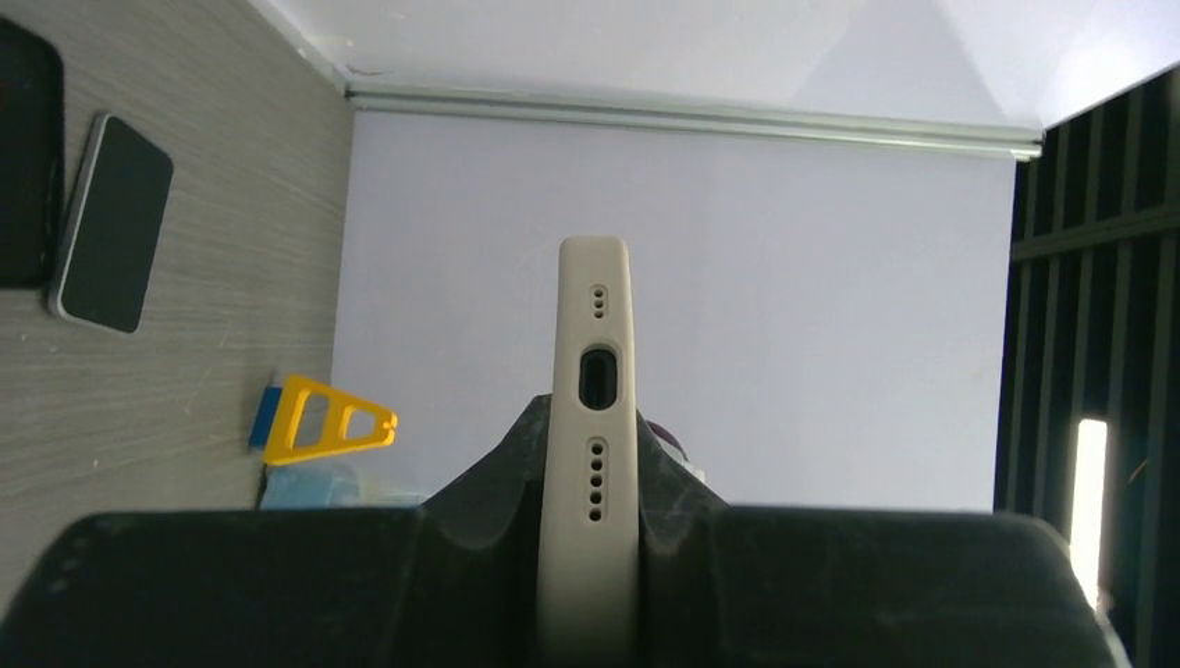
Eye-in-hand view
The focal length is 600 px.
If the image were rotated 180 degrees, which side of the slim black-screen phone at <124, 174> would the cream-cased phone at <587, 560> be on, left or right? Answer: Left.
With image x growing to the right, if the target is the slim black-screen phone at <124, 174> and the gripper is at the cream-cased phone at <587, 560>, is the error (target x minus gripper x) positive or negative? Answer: Negative.
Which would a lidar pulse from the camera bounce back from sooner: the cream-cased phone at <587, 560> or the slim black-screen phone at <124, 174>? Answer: The cream-cased phone.
